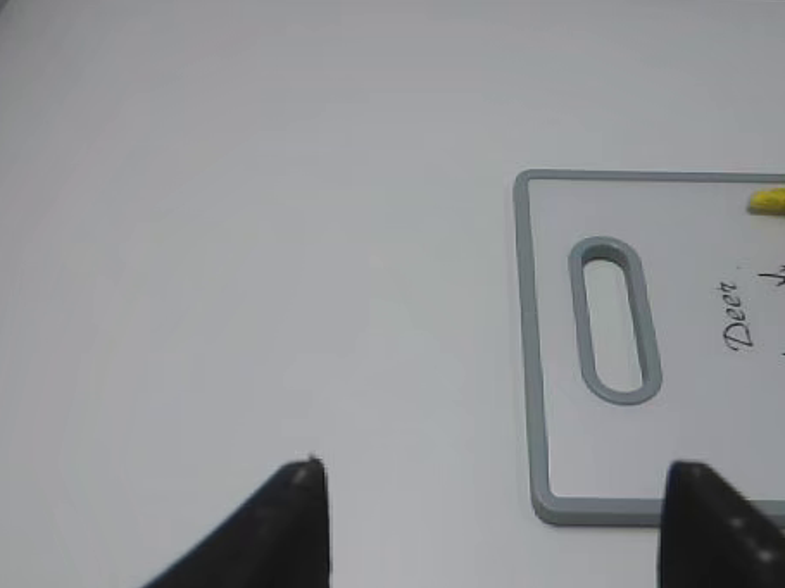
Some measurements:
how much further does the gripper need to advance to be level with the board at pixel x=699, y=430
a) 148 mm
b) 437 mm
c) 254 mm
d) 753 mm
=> c) 254 mm
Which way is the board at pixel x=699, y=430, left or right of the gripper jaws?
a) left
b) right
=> b) right
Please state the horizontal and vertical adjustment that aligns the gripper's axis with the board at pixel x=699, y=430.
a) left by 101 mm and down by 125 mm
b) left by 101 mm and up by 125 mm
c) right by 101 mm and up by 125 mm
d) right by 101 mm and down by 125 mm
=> d) right by 101 mm and down by 125 mm
